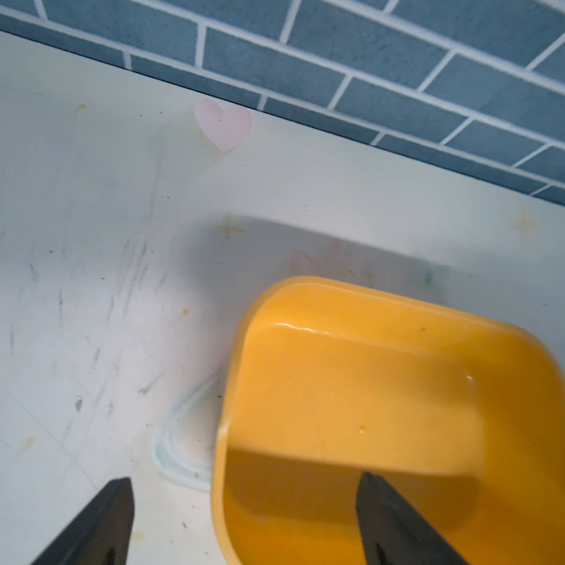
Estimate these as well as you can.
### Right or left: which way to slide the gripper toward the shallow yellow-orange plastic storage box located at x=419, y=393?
For the shallow yellow-orange plastic storage box located at x=419, y=393, it's right.

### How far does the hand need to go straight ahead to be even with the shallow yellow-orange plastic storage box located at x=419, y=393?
14.9 centimeters ahead.

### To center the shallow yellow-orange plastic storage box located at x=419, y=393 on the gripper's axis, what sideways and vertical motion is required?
The in-plane displacement from the gripper axis to the shallow yellow-orange plastic storage box located at x=419, y=393 amounts to 15.2 centimeters to the right and 10.2 centimeters down.

